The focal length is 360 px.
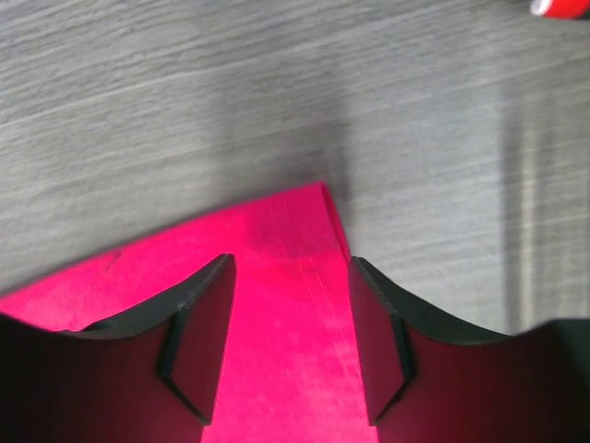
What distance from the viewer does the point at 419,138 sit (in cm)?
15.2

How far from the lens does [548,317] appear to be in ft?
0.57

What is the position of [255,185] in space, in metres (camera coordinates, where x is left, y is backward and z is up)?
(0.019, -0.167, 0.017)

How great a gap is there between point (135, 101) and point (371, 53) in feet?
0.34

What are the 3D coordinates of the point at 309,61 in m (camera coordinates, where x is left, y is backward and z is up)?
(-0.005, -0.147, 0.065)

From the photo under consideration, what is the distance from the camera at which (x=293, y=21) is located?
0.14 meters

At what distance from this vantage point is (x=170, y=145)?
164 millimetres

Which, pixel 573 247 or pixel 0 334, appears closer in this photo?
pixel 0 334

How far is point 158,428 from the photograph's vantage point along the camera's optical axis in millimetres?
75

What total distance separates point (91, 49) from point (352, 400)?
215 mm

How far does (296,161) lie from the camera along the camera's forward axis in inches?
6.34

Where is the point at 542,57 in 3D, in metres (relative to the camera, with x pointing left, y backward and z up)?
(-0.095, -0.137, 0.063)

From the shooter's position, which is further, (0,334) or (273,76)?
(273,76)

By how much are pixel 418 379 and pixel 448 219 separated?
11.3 cm

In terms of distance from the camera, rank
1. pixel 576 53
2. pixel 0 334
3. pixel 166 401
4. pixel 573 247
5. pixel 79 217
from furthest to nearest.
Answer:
pixel 79 217
pixel 573 247
pixel 576 53
pixel 166 401
pixel 0 334

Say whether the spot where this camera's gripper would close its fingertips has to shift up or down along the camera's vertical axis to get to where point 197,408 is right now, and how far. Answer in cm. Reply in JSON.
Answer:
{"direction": "down", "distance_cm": 3.1}

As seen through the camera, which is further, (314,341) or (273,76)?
(314,341)

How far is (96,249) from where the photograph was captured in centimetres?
18.7

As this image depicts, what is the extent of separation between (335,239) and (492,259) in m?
0.07

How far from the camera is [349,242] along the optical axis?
0.562ft

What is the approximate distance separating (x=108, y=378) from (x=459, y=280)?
0.521 ft

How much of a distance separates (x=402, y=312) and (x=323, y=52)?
0.11 m

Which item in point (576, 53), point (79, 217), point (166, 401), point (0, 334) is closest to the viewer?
point (0, 334)

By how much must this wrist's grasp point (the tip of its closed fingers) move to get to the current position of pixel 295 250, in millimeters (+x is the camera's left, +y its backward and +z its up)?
(-2, -24, 4)

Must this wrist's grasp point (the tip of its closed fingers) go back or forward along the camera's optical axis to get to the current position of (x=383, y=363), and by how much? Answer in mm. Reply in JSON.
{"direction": "back", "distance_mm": 61}

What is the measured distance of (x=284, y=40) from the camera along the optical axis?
0.475ft

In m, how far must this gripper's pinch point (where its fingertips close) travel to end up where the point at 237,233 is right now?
0.04
